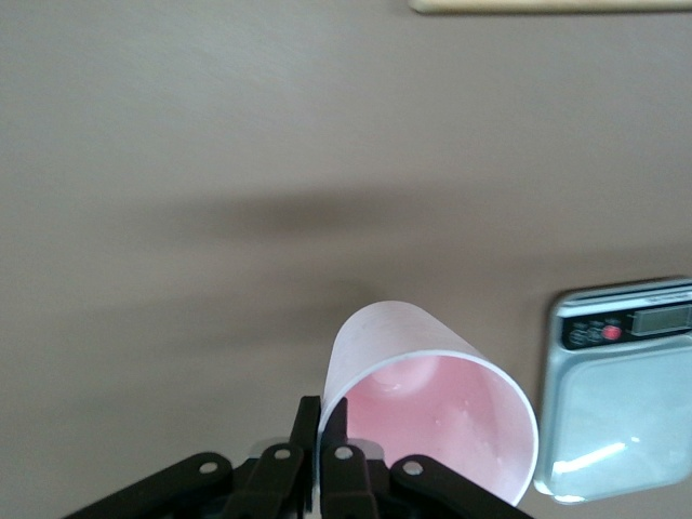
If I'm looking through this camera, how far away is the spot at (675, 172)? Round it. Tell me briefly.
Relative to the camera, the spot at (675, 172) sits at a depth of 32 cm.
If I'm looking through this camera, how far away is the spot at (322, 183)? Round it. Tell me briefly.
Relative to the camera, the spot at (322, 183) sits at a depth of 28 cm.
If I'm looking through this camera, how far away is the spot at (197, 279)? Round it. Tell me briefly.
Relative to the camera, the spot at (197, 279) sits at a depth of 28 cm.
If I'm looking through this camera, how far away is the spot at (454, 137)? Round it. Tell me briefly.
Relative to the camera, the spot at (454, 137) sits at a depth of 29 cm.
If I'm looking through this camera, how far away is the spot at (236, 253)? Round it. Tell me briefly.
Relative to the camera, the spot at (236, 253) sits at a depth of 28 cm.
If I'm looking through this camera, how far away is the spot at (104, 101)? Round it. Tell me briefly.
Relative to the camera, the spot at (104, 101) sits at a depth of 24 cm.
